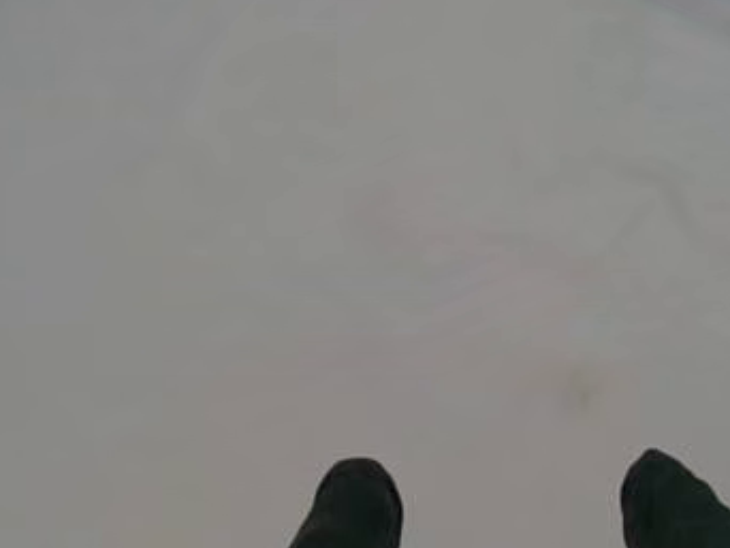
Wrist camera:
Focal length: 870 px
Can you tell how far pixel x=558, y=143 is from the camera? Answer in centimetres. around 55.1cm
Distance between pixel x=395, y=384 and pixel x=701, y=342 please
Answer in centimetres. around 15.8cm
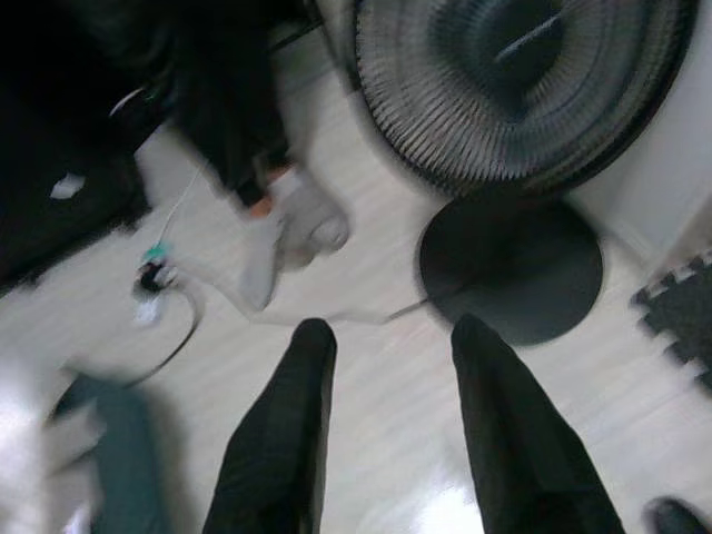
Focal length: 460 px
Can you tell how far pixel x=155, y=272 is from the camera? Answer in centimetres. around 99.2cm
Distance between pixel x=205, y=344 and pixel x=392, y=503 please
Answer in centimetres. around 47.2cm
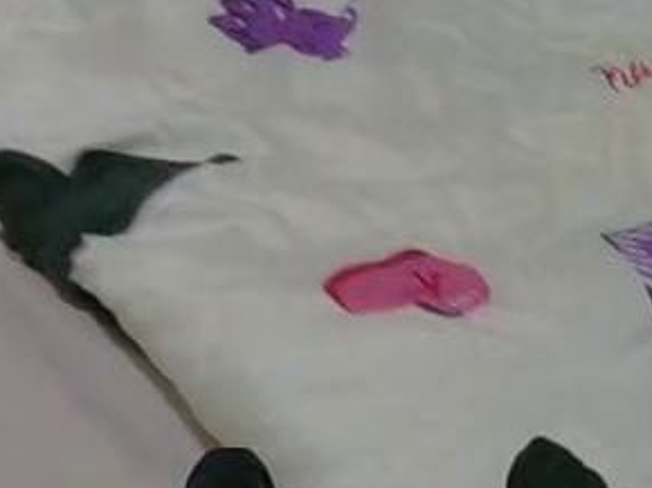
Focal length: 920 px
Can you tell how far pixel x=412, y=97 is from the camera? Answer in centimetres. around 57.0cm
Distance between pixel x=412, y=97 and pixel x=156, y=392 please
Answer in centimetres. around 25.1cm
